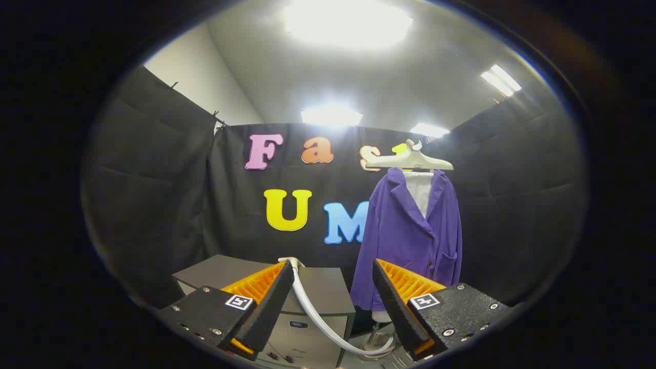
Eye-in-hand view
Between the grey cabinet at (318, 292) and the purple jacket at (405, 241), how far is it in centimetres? 33.3 centimetres
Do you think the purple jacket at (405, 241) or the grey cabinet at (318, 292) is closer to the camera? the grey cabinet
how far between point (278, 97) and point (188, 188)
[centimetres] 207.5 centimetres
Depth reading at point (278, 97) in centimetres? 206.8 centimetres
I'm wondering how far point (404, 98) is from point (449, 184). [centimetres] 225.4 centimetres
